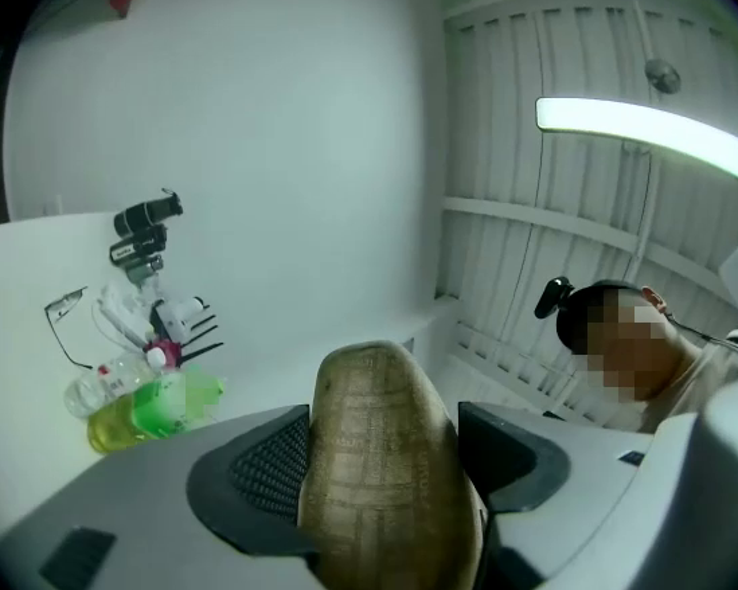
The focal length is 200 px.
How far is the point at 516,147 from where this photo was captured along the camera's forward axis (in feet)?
3.566

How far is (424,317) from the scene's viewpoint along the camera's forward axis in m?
1.722

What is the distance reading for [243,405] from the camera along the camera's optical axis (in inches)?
38.78

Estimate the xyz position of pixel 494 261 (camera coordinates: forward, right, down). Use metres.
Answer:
(1.559, 1.066, -0.303)

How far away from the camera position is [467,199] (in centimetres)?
142.5

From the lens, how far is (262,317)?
102.1cm

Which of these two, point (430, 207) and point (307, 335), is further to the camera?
point (430, 207)

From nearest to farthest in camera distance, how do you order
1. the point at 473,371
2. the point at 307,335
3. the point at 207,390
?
1. the point at 207,390
2. the point at 307,335
3. the point at 473,371

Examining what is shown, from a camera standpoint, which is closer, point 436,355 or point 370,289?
point 370,289

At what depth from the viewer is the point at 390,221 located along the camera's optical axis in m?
1.331

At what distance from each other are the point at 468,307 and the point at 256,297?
1.839 m

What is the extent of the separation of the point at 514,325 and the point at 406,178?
1520 mm

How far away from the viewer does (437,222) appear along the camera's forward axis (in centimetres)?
163.6

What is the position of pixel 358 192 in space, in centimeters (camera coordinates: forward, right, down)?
(112.3, -6.7, -59.4)

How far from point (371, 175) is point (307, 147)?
0.410 meters

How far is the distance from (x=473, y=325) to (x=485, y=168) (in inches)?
57.70

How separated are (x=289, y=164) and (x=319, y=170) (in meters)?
0.153

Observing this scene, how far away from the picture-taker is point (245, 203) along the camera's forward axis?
81.0 cm

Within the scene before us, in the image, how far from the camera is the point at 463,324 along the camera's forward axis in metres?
2.021

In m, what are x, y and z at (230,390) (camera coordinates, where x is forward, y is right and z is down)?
(0.960, -0.787, 0.522)

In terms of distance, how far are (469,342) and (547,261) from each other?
1.154 meters

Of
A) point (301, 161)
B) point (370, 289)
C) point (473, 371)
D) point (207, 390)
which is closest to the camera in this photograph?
point (207, 390)

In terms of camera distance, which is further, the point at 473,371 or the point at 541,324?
the point at 473,371
